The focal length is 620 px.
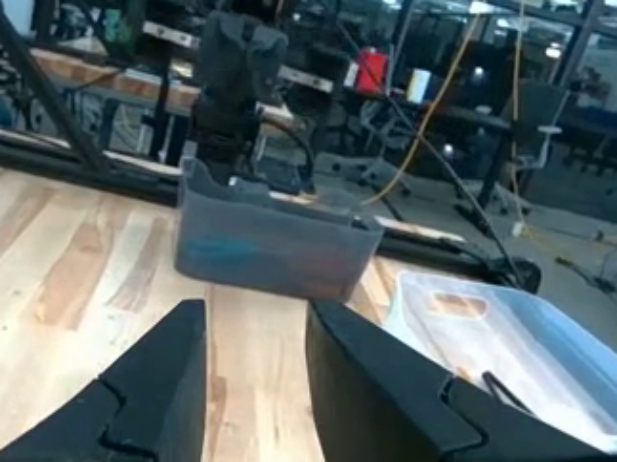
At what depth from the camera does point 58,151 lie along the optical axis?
761mm

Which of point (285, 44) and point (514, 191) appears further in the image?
point (514, 191)

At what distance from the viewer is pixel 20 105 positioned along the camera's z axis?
0.786m

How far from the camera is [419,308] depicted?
67.9 cm

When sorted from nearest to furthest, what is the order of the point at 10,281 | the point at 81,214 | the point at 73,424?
the point at 73,424 < the point at 10,281 < the point at 81,214

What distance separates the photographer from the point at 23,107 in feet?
2.584

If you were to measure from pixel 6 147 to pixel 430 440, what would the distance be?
78.8 cm

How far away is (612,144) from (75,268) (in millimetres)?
4635

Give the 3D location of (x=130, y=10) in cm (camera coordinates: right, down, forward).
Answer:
(-14.9, -18.5, 50.4)

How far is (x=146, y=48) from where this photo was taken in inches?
20.53

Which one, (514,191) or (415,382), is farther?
(514,191)

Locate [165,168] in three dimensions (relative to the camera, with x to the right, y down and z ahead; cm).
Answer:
(-19.2, -8.3, 81.6)

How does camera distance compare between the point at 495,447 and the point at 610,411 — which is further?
the point at 610,411

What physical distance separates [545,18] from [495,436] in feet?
14.568

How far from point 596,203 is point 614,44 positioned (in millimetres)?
1060

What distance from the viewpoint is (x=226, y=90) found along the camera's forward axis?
19.64 inches

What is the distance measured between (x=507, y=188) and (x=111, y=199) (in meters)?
3.998

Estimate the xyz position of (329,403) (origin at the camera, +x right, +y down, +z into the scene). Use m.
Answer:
(0.003, 0.027, 0.100)

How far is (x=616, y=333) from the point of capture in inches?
131.50

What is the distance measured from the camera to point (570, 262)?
4.177 meters

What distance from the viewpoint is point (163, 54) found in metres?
0.525

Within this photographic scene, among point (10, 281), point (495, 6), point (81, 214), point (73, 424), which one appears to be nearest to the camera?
point (73, 424)

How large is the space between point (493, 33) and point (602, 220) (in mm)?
1613
